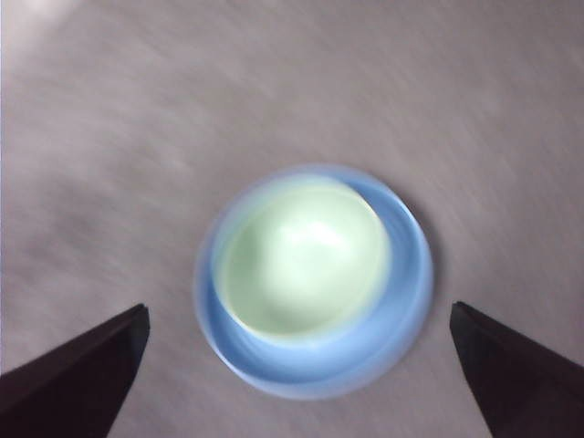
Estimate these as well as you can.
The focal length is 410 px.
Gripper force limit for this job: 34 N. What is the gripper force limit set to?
34 N
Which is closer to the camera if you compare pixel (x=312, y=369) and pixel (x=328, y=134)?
pixel (x=312, y=369)
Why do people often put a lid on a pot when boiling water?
A lid keeps heat in, so the water boils sooner.
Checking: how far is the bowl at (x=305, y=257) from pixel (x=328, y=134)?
13.9 cm
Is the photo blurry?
Yes, it is.
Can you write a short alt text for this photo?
A blurry view from above of a pale green round item resting inside a blue dish on a grey surface.
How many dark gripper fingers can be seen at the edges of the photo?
Two
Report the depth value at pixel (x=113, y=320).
10.9 cm
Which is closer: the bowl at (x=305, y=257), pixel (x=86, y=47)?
the bowl at (x=305, y=257)
